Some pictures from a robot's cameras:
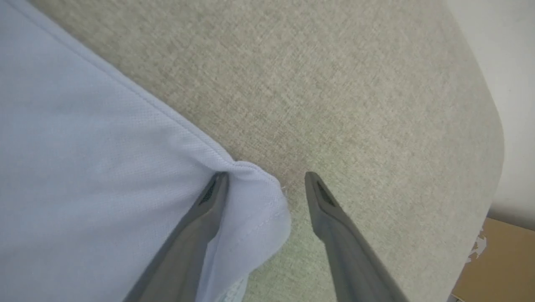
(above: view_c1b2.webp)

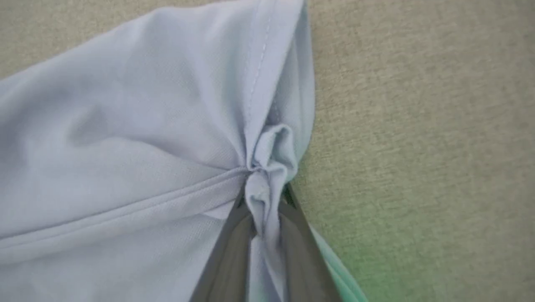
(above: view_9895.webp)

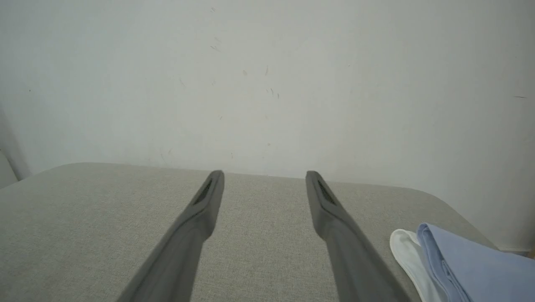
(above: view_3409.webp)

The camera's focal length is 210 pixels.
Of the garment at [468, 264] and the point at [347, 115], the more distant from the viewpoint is the point at [347, 115].
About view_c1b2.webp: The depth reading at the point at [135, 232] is 8.0 cm.
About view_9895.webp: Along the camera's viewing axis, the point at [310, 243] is 6.2 cm out.
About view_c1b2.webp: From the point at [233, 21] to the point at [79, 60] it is 5.8 cm.
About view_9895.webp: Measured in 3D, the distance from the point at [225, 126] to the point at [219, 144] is 0.9 cm.
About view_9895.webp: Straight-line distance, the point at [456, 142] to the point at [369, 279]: 7.2 cm.
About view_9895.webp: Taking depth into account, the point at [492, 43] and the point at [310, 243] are 12.6 cm apart.
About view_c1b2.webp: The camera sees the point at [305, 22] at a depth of 10.2 cm.
